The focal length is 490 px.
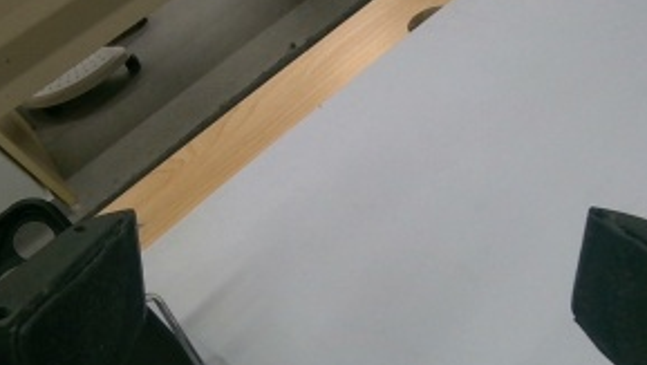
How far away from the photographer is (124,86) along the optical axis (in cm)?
173.4

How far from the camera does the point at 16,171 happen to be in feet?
4.04

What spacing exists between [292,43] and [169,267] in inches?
54.10

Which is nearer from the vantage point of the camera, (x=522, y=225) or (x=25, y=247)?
(x=25, y=247)

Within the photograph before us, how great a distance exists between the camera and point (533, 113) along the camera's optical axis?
32.4 centimetres

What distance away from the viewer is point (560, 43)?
35.7 cm

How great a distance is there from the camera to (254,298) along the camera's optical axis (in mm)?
294

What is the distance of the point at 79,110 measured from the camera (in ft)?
5.63

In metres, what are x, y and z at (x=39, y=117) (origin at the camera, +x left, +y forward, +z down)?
(1.057, 1.768, -0.241)

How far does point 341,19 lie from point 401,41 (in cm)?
127.5

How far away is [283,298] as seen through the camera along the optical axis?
0.947 ft

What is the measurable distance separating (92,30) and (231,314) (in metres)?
1.17

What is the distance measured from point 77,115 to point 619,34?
1737mm

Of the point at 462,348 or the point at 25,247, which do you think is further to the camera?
the point at 462,348

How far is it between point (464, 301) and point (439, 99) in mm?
158

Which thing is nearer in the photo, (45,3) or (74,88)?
(45,3)

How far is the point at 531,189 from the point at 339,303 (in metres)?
0.13

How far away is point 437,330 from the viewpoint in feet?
0.82

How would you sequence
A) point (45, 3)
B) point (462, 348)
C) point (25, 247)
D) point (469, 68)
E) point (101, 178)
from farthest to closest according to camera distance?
point (101, 178) → point (45, 3) → point (469, 68) → point (462, 348) → point (25, 247)

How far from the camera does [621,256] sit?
74mm

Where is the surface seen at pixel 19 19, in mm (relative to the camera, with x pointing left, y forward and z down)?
(708, 1110, -380)

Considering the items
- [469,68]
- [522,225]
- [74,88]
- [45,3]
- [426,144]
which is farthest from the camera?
[74,88]

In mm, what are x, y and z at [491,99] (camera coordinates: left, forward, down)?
(-116, 342, -57)
